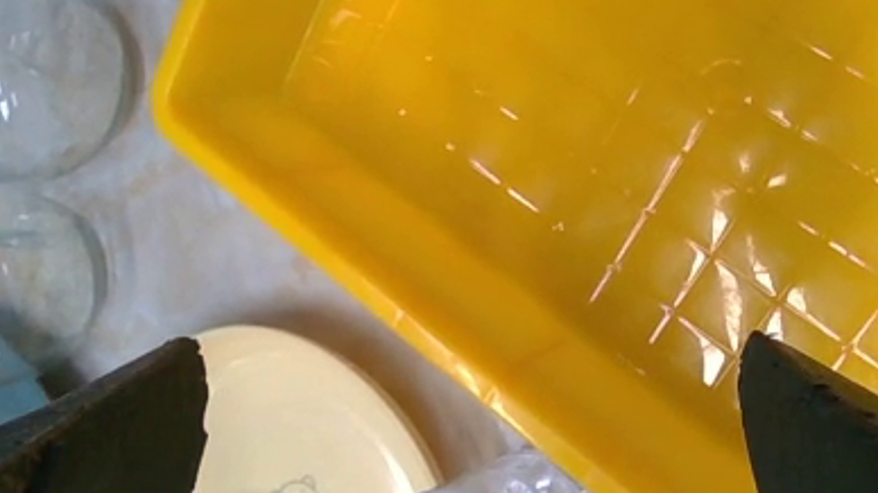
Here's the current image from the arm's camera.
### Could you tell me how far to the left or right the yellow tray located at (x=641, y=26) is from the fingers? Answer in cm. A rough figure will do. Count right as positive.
6

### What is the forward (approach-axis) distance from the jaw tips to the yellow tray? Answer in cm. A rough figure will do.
18

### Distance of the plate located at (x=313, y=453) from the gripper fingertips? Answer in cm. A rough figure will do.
28

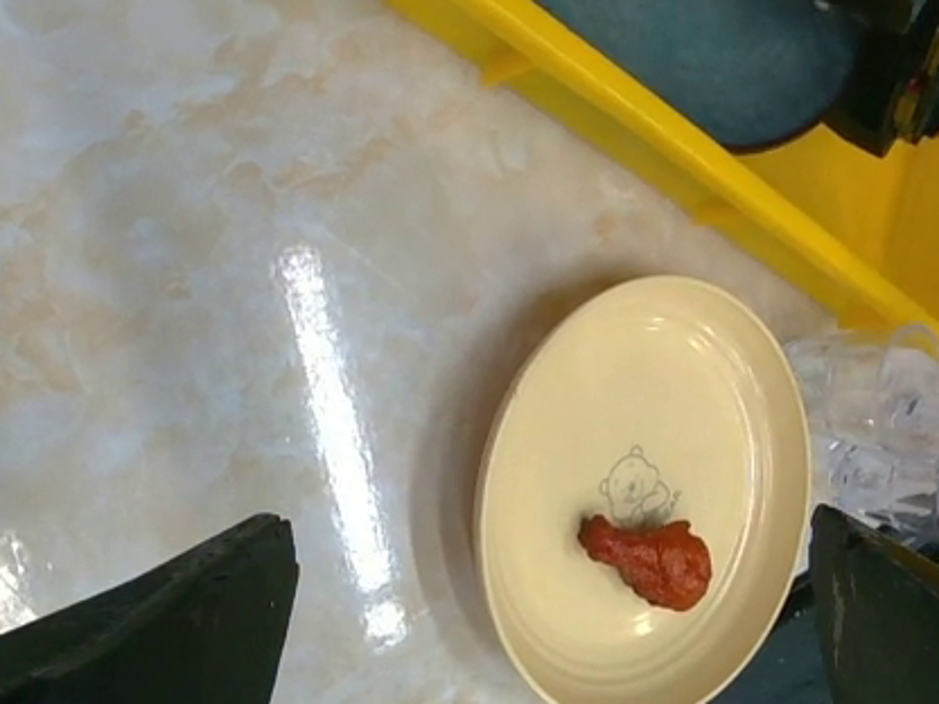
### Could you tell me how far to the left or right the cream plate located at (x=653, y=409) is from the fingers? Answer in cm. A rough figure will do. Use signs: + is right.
5

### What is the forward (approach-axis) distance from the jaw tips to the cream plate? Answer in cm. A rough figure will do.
19

